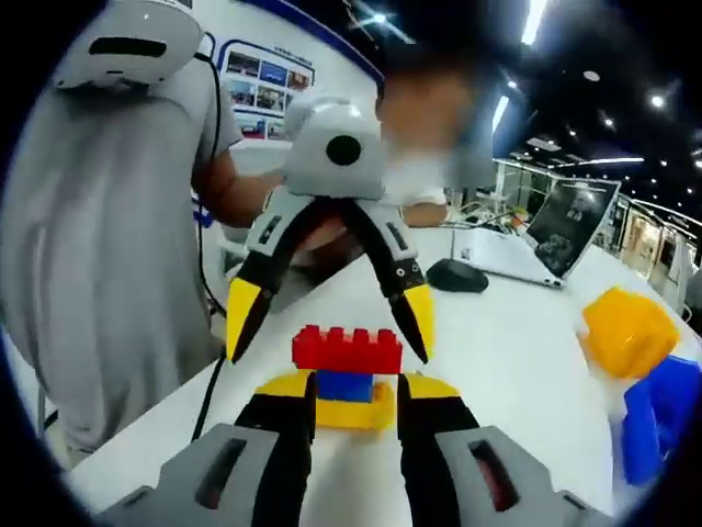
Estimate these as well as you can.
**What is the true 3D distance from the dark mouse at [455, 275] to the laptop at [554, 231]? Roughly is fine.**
363 mm

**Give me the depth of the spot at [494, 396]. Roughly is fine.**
146 mm

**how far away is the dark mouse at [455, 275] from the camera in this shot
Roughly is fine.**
314 mm

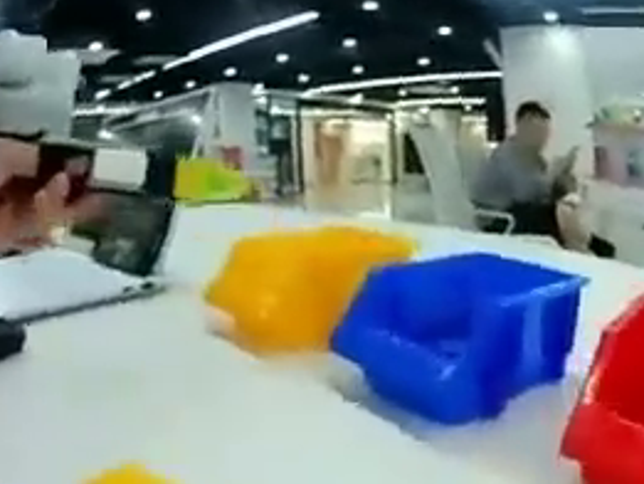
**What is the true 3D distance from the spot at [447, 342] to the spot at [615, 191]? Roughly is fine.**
3679 mm

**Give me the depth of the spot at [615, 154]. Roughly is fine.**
3434 mm

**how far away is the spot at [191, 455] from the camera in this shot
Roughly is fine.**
255 mm

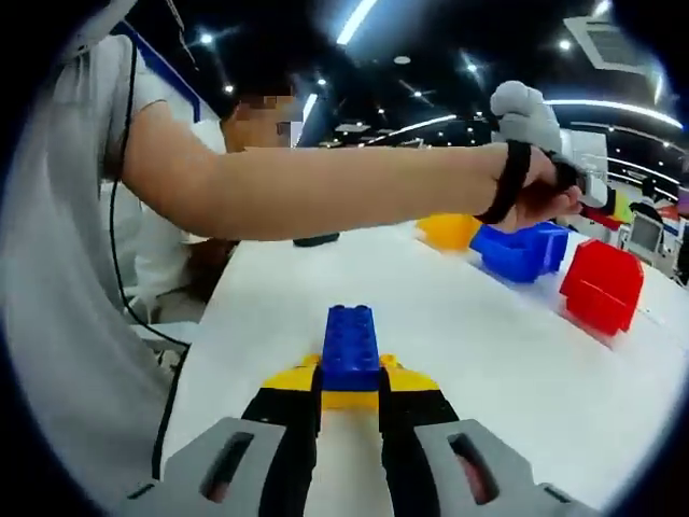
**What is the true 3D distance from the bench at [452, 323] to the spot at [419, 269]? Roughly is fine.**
134 mm

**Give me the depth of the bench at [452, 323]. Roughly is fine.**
199 mm

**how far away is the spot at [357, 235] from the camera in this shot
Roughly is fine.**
517 mm

